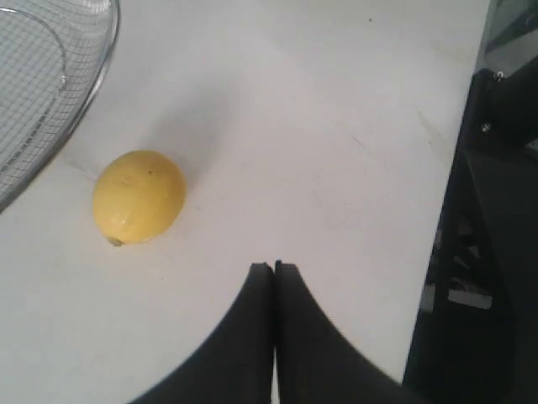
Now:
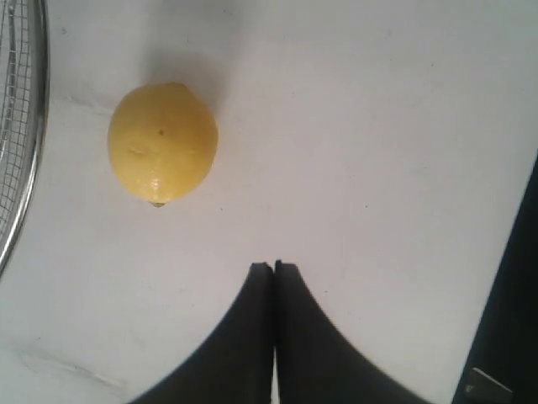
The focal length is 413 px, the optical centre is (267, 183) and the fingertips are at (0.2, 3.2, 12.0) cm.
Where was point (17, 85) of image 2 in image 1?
[36, 137]
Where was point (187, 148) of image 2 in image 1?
[164, 190]
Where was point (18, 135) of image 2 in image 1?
[17, 170]
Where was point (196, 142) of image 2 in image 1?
[171, 189]
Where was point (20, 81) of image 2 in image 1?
[41, 135]
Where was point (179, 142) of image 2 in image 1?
[161, 183]
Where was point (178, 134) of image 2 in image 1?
[161, 178]
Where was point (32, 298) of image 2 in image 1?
out of view
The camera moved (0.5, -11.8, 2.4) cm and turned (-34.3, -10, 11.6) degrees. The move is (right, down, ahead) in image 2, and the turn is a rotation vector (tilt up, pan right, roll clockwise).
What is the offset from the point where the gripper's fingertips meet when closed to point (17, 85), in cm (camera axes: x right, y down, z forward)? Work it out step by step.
Same point in image 1: (36, 137)
Lens distortion: small
Corrected for the turn = (36, 137) rotated by (34.3, 10, -11.6) degrees = (49, -94)
Parallax in y = -94 - 85 = -179 px
Pixels from centre = -94 - 183 = -277 px
Depth = (focal length × move down - pixels from centre × move ahead) / parallax = (413 × (-11.8) - (-277) × 2.4) / (-179) = (-4873.4 - (-664.8)) / (-179) = -4208.6 / (-179) = 23.5 cm
Right of the camera = (x - centre x) × depth / focal length = (17 - 267) × 23.5 / 413 = -14.2 cm
Down from the camera = (y - centre y) × depth / focal length = (85 - 183) × 23.5 / 413 = -5.6 cm
From the fingertips = (right, down, depth) - fingertips = (-14.2, -5.6, 23.5) - (0.2, 3.2, 12.0) = (-14.4, -8.8, 11.5) cm
Between the fingers? no
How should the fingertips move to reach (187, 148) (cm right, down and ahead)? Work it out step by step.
Same point in image 1: (164, 190)
Lens distortion: small
Corrected for the turn = (164, 190) rotated by (34.3, 10, -11.6) degrees = (204, -65)
Parallax in y = -65 - 148 = -213 px
Pixels from centre = -65 - 183 = -248 px
Depth = (focal length × move down - pixels from centre × move ahead) / parallax = (413 × (-11.8) - (-248) × 2.4) / (-213) = (-4873.4 - (-595.2)) / (-213) = -4278.2 / (-213) = 20.1 cm
Right of the camera = (x - centre x) × depth / focal length = (187 - 267) × 20.1 / 413 = -3.9 cm
Down from the camera = (y - centre y) × depth / focal length = (148 - 183) × 20.1 / 413 = -1.7 cm
From the fingertips = (right, down, depth) - fingertips = (-3.9, -1.7, 20.1) - (0.2, 3.2, 12.0) = (-4.1, -4.9, 8.1) cm
Between the fingers? no
